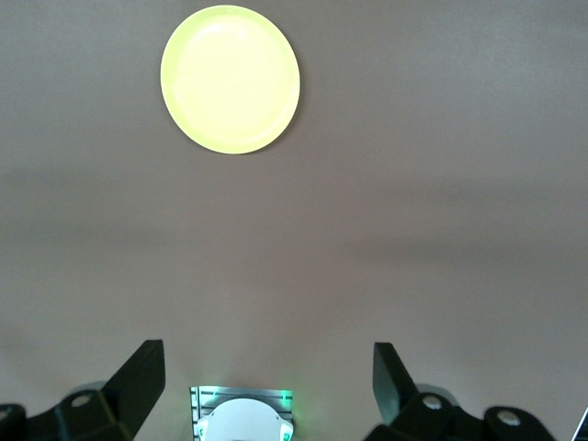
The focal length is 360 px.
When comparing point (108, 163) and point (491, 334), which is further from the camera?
point (491, 334)

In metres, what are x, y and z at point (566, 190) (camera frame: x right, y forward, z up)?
(0.411, 0.536, 0.048)

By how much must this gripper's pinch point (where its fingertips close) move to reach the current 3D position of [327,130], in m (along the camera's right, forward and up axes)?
(0.055, 0.344, 0.191)

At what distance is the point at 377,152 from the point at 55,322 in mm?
619

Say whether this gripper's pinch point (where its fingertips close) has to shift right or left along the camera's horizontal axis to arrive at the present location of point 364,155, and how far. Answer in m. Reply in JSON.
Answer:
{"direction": "right", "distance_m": 0.110}

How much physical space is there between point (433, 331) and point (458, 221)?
0.206 m

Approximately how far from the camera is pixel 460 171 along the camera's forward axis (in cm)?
52.7

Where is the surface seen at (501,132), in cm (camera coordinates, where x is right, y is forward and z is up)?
(29.4, 50.7, 12.8)

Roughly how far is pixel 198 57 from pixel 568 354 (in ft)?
2.608

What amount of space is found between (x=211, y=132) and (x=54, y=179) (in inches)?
10.06

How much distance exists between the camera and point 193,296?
0.603 metres

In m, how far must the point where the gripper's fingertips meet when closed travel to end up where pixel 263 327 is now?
0.480

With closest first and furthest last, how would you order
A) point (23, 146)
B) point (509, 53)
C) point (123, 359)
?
1. point (509, 53)
2. point (23, 146)
3. point (123, 359)

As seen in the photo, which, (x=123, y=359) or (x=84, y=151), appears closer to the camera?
(x=84, y=151)

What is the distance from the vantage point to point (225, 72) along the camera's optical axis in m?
0.479

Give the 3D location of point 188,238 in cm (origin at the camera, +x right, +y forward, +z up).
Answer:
(-17.1, 56.6, -2.6)

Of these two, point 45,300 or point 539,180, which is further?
point 45,300

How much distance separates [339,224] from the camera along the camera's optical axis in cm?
55.7

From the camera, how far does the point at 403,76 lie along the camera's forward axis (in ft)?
1.583

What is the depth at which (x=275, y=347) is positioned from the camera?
640 millimetres

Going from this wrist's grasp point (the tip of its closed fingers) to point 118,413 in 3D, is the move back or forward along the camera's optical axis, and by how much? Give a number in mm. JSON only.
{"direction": "back", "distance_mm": 52}

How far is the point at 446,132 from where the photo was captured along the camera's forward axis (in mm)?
507

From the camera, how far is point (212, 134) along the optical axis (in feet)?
1.662

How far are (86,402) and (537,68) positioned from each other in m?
0.599

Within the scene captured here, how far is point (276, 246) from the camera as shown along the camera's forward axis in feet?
1.872

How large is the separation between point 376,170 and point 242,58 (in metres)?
0.244

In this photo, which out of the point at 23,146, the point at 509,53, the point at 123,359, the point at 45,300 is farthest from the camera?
the point at 123,359
